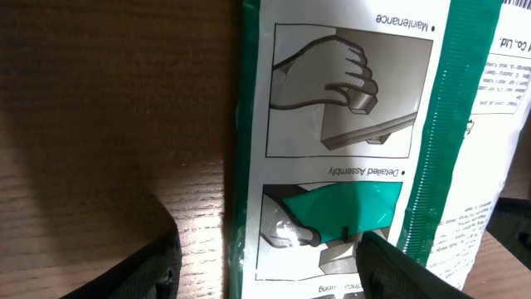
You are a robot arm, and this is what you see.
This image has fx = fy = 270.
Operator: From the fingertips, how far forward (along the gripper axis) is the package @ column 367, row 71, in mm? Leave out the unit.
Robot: 16
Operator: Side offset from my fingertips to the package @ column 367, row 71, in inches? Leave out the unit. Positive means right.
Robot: +1.3
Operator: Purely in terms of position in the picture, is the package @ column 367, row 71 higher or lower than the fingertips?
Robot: higher
